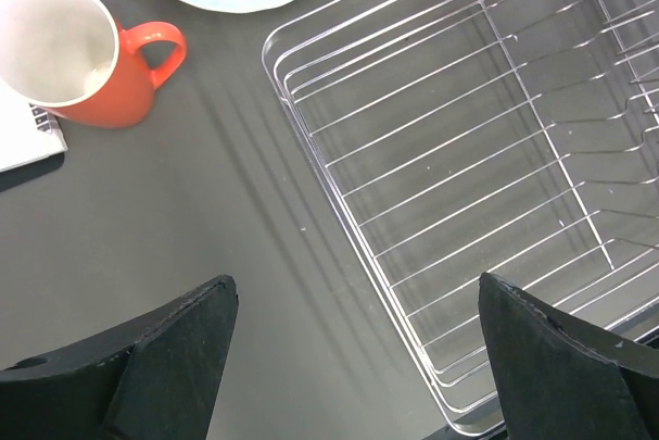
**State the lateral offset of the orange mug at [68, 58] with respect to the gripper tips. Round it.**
Close to 0.23 meters to the left.

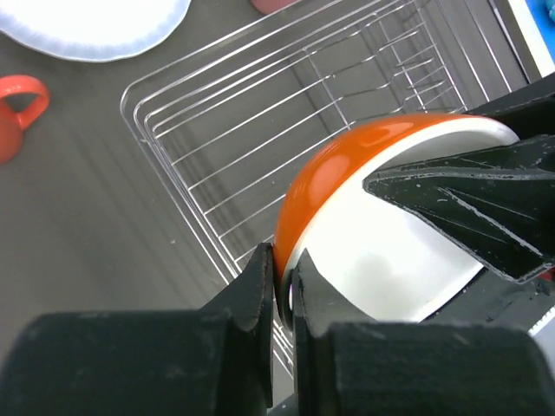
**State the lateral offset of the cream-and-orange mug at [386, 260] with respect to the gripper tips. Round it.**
Close to 0.05 meters to the right.

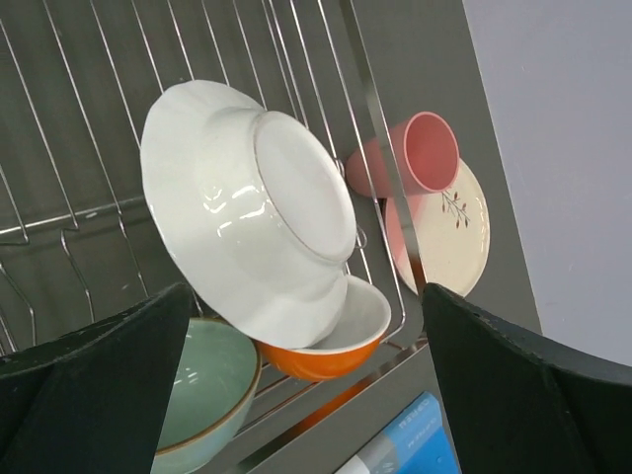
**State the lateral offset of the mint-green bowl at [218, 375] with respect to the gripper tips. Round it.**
Close to 0.06 meters to the left.

